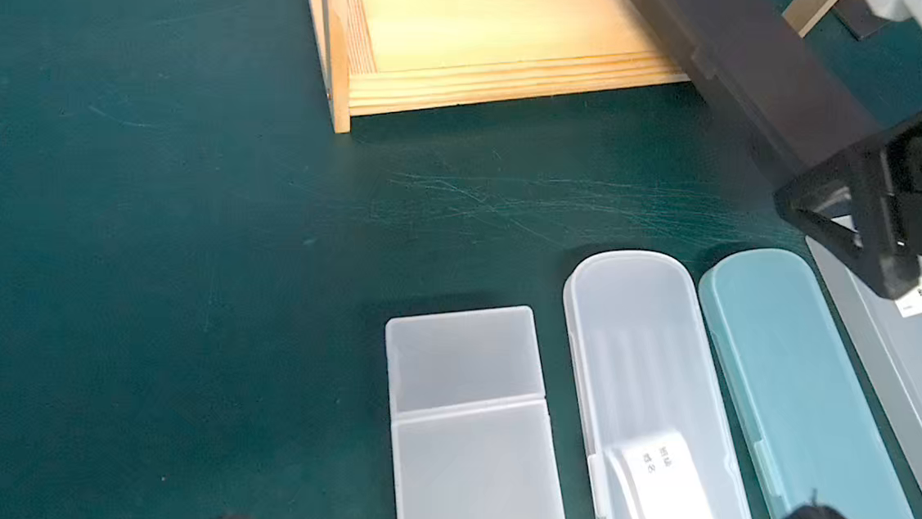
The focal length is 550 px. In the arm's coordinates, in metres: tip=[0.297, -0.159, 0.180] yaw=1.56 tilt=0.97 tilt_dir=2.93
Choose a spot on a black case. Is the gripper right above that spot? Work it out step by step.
Black case: pixel (730, 32)
Spot straight below the gripper: (429, 505)
Offset right in the image ≈ 0.154 m
Offset up in the image ≈ 0.230 m
Image right, in the arm's axes = (cos(yaw), sin(yaw)) = (cos(1.56), sin(1.56)) = (0.011, 1.000)
Image up, in the arm's axes = (-sin(yaw), cos(yaw)) = (-1.000, 0.011)
Move = offset right * image right + offset up * image up = 0.154 * (0.011, 1.000) + 0.230 * (-1.000, 0.011) = (-0.228, 0.157) m
Target = tip + move = (0.297, -0.159) + (-0.228, 0.157) = (0.069, -0.002) m
Length of the move = sqrt((-0.228)^2 + 0.157^2) = 0.277 m
Lined up (within 0.02 m)? 0.277 >= 0.02, so no
